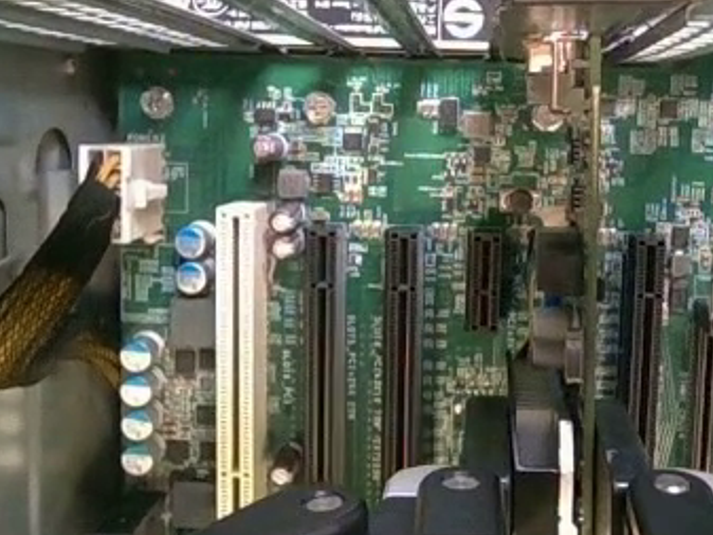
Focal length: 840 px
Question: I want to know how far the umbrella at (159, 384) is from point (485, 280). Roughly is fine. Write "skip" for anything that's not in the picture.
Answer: skip

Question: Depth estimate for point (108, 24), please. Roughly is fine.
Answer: About 16 centimetres from the camera.

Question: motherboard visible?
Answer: Yes.

